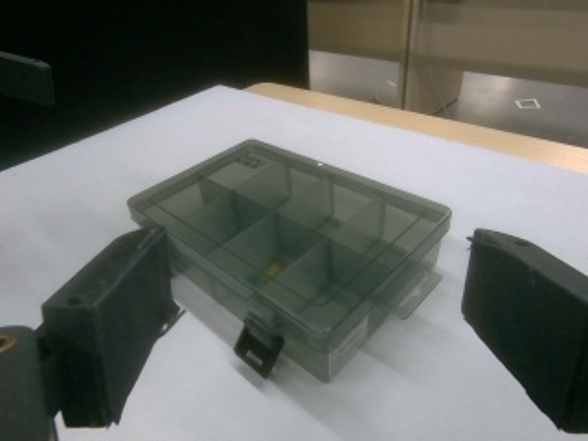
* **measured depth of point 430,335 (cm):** 24.0
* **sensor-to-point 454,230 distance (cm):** 31.6
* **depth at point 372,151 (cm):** 43.0
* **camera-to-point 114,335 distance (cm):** 6.7
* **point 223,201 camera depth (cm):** 30.8
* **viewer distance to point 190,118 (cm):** 54.4
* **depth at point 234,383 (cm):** 22.3
